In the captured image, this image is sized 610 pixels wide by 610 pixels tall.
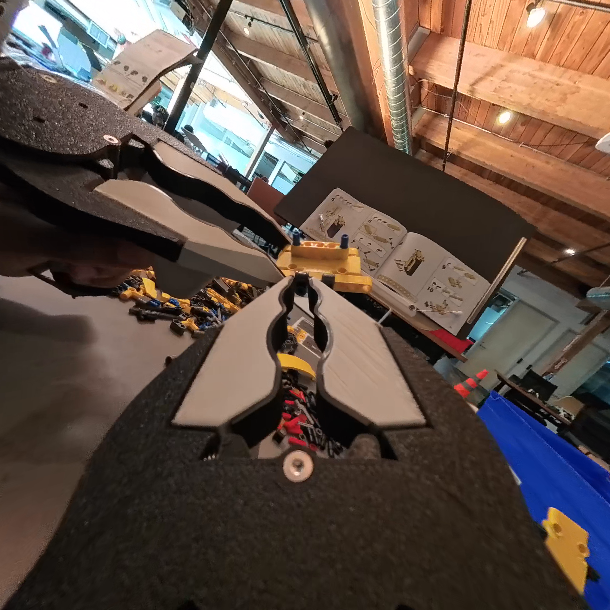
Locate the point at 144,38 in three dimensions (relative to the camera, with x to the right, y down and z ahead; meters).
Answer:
(-0.708, -1.176, 1.130)

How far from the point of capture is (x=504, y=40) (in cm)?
256.1

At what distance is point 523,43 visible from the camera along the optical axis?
2.485m

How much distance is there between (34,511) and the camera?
4.07 inches

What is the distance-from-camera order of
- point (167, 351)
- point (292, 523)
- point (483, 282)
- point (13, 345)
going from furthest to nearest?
1. point (483, 282)
2. point (167, 351)
3. point (13, 345)
4. point (292, 523)

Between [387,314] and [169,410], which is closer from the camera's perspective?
[169,410]

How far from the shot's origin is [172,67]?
40.91 inches

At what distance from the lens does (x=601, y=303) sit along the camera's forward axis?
4360mm

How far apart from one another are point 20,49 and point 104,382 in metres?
5.583

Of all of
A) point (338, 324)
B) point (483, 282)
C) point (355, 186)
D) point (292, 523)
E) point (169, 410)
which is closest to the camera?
point (292, 523)

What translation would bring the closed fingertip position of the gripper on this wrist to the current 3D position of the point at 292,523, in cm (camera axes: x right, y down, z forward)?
(-0.2, 5.2, -10.8)

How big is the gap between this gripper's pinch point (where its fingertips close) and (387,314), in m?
0.446

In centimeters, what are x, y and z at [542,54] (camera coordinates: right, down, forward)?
(229.8, -242.5, 248.0)

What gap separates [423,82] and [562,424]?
16.420ft

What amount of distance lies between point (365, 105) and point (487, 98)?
1.471m

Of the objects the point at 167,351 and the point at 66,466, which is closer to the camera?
the point at 66,466

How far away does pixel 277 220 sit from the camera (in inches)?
98.29

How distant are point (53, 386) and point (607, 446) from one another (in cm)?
427.6

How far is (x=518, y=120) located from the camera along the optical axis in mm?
3273

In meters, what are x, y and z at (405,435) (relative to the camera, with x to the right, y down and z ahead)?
(0.024, 0.032, 0.062)

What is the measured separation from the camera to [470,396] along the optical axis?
4.526 meters

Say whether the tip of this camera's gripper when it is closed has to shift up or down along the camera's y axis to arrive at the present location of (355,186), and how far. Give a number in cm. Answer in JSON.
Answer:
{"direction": "up", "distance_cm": 24.2}

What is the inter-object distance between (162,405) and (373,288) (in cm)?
46.4

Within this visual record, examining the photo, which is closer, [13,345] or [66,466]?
[66,466]

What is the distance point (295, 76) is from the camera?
4937 mm

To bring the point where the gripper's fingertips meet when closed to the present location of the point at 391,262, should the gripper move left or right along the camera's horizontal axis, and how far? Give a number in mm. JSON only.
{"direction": "right", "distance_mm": 169}

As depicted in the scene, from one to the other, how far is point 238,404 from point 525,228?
2.197 ft
